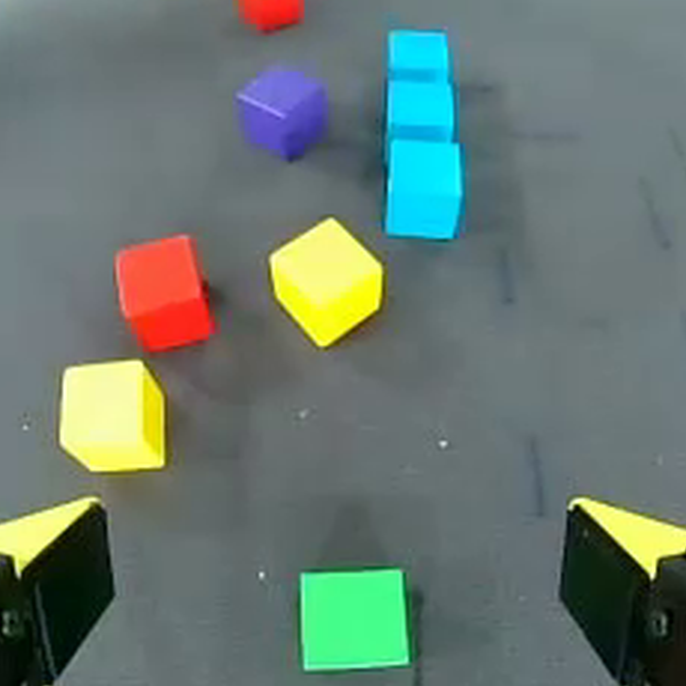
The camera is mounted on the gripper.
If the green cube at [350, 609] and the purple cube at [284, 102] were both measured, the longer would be the purple cube.
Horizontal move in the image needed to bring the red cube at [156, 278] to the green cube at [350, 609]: right.
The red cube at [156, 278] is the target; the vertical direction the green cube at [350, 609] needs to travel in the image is up.
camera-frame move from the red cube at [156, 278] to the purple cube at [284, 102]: 4.1 cm right, 8.2 cm up and 5.4 cm forward
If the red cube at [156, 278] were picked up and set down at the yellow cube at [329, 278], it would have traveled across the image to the right.
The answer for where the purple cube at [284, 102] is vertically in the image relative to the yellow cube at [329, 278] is up.
